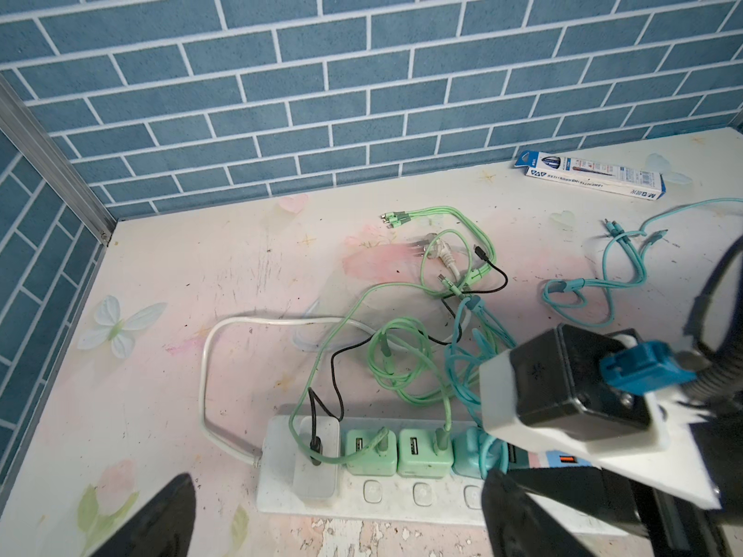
Operator: gripper to the white power strip at <448, 497> move?? left right up down fwd back
(Unit: cm) Use signs: + is right and up and forward.
Robot: [+9.7, -16.4, +10.3]
